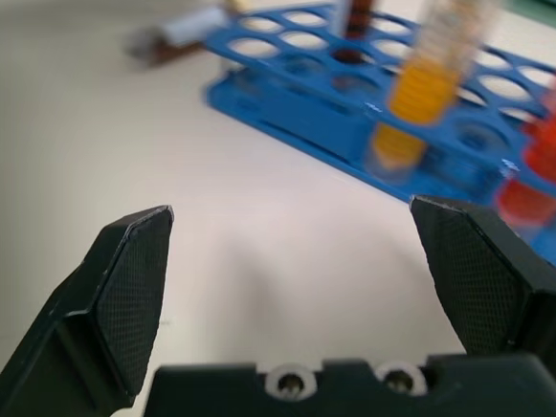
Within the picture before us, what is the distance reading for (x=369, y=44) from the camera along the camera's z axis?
0.259 metres

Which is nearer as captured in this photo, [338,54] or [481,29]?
[481,29]

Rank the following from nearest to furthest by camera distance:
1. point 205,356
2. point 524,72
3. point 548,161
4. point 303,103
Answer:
1. point 205,356
2. point 548,161
3. point 303,103
4. point 524,72

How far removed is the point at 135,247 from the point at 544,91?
0.268m

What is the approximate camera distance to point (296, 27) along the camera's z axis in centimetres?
26.7

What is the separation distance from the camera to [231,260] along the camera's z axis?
0.177 meters

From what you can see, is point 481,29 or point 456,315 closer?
point 456,315

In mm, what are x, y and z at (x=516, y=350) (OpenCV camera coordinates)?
(41, 24, 66)

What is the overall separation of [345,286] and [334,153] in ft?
0.302

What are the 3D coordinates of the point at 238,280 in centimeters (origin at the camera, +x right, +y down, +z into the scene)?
(-1.8, 3.3, 17.0)

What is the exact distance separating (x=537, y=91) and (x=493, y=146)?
7.4cm

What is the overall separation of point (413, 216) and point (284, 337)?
0.259ft

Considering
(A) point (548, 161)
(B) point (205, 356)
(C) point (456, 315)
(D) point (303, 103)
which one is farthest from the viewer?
(D) point (303, 103)

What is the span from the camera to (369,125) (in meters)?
0.214

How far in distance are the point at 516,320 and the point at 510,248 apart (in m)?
0.013

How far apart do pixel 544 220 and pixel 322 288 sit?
124mm

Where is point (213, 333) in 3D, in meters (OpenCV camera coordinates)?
(-0.026, 0.051, 0.153)

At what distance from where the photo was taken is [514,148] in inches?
7.79

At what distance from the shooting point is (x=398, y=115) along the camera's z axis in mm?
205

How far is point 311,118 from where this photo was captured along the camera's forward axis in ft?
0.744

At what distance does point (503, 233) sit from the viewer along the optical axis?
73 mm

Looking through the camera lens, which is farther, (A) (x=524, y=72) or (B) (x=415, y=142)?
(A) (x=524, y=72)

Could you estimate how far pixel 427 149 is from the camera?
8.77 inches
